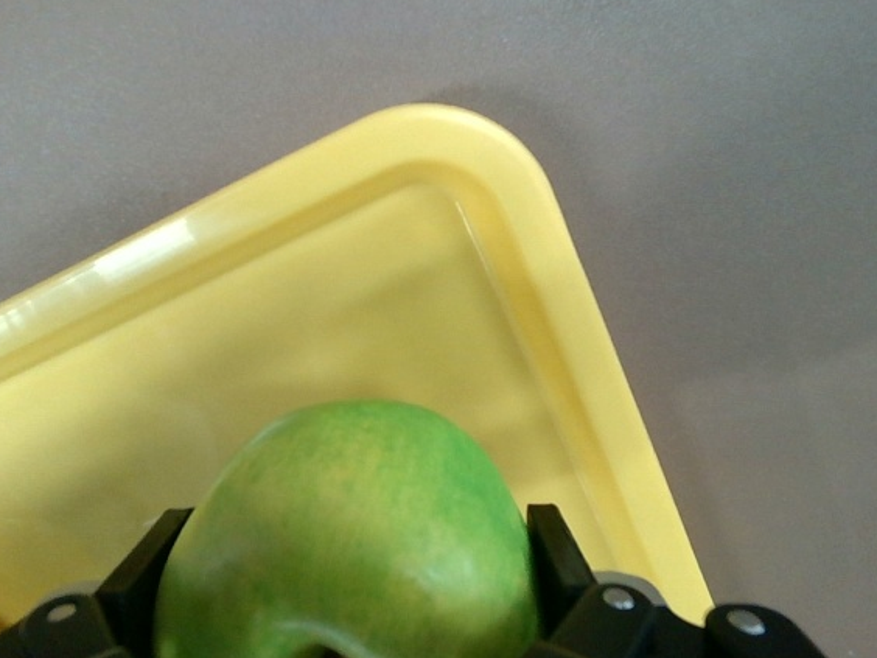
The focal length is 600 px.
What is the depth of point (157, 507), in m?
0.224
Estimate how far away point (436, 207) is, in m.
0.182
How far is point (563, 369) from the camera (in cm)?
17.5
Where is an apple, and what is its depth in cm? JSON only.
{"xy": [358, 540], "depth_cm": 10.9}
